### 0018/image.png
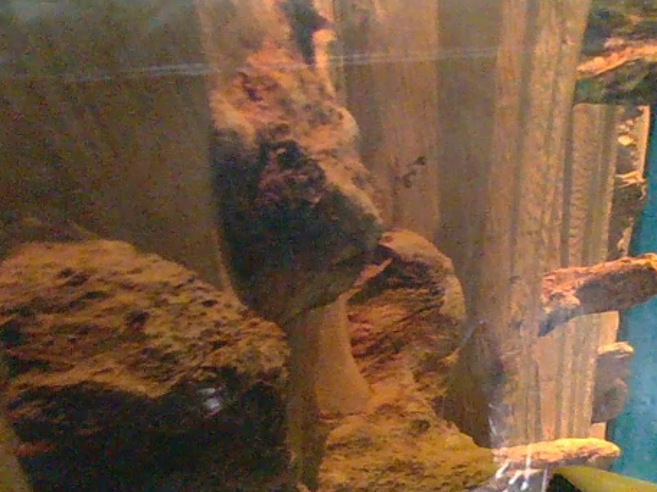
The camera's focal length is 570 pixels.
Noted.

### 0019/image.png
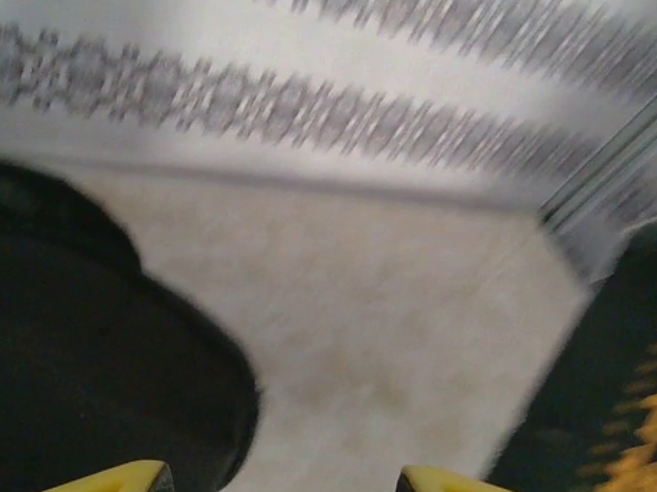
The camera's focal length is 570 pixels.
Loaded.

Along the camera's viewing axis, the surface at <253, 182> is 570 mm out.
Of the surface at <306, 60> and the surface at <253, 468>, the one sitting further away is the surface at <306, 60>.
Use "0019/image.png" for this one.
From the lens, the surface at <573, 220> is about 811 mm away.
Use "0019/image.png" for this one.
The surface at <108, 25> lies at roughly 417 mm from the camera.
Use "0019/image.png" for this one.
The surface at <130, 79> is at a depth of 457 mm.
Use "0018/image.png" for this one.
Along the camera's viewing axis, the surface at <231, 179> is 81 mm out.
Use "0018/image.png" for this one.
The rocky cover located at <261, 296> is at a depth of 88 mm.
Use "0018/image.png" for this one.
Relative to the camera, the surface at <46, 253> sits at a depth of 74 mm.
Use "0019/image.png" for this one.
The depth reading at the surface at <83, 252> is 289 mm.
